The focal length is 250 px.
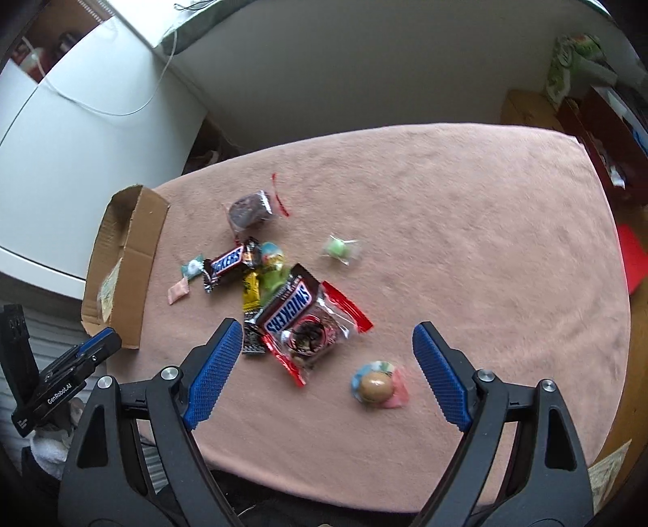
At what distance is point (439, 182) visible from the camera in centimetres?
21.8

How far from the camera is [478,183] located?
20.4cm

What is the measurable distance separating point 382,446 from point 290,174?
29.5cm

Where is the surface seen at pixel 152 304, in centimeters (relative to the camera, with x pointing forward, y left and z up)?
(30.2, 25.7, -7.1)

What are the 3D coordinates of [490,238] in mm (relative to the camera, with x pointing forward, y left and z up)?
(189, -148, 17)

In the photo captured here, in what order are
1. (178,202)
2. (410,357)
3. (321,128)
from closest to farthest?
(410,357)
(178,202)
(321,128)

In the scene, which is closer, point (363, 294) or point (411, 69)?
point (363, 294)

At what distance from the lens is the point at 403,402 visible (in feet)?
0.56

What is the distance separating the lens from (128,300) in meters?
0.28

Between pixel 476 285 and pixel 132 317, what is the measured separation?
430 millimetres

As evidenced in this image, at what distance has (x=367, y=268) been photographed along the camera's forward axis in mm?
219

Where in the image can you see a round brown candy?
(376, 387)

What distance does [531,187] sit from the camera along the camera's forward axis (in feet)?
0.60

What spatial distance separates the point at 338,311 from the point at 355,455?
5.41 inches

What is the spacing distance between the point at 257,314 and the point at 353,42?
0.64 meters

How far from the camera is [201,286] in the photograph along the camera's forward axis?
27.7 centimetres

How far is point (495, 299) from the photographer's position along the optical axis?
0.17 metres

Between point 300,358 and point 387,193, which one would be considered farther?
point 387,193
